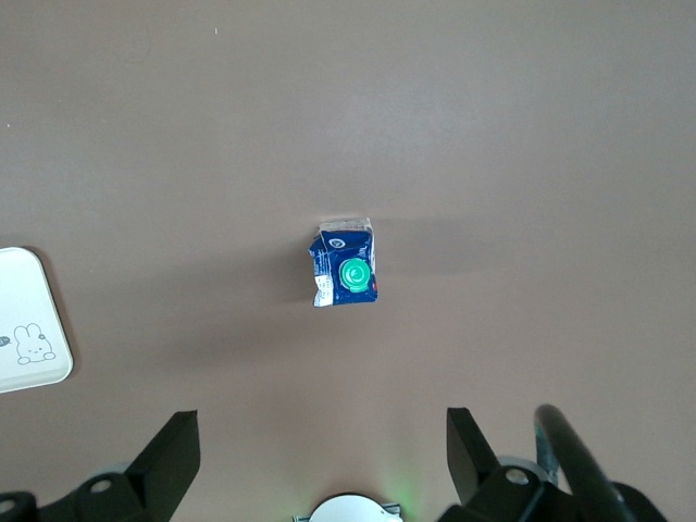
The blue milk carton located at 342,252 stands 208 millimetres high.
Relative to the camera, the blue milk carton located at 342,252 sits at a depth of 443 millimetres.
